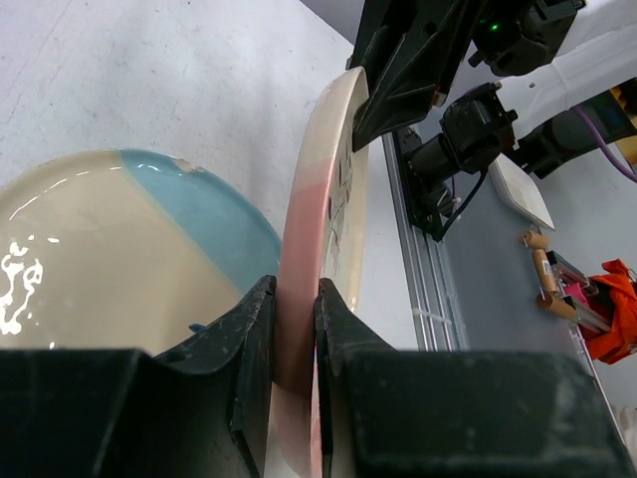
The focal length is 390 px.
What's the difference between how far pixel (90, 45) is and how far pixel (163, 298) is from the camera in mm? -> Roughly 57 mm.
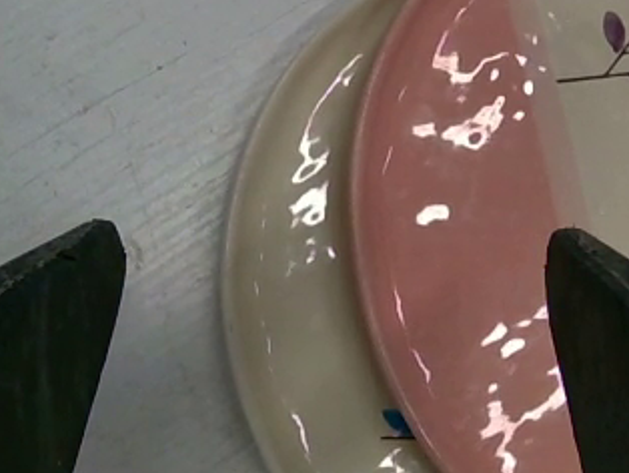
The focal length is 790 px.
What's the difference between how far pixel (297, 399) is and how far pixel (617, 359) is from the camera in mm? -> Roughly 109 mm.
